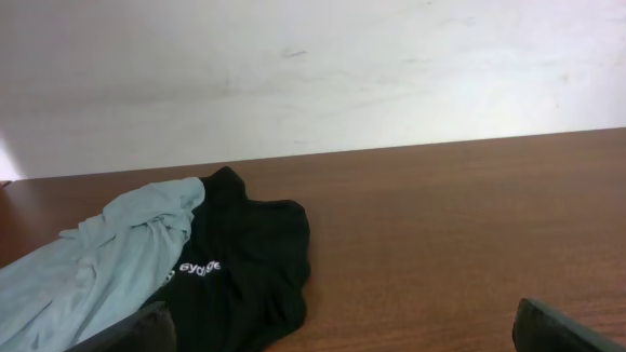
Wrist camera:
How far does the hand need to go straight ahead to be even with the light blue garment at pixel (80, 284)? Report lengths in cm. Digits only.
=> 18.7
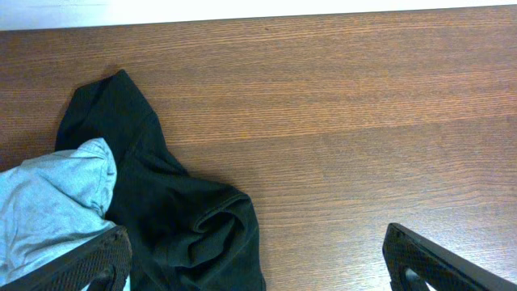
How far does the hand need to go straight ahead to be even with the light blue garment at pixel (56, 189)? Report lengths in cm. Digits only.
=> 12.8
